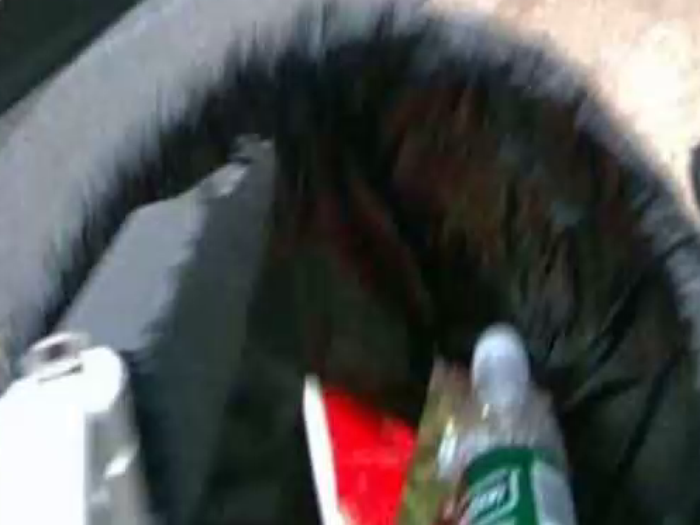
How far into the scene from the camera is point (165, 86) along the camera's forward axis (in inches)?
28.73

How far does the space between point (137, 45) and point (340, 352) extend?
425mm

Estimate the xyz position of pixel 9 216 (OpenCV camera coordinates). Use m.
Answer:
(-0.325, -0.036, 0.703)

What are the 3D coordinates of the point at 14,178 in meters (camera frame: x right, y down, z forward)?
(-0.314, -0.062, 0.686)

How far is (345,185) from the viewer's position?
336 millimetres

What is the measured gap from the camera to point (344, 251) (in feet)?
1.161

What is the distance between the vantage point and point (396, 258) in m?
0.354

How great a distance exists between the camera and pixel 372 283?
36.3 centimetres

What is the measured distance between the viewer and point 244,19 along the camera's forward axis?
0.747 m

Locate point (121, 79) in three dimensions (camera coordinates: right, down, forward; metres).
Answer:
(-0.223, -0.137, 0.700)

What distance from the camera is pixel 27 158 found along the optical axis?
2.242ft

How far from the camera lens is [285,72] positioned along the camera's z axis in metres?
0.305

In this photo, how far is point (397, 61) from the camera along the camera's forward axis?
29.9 centimetres
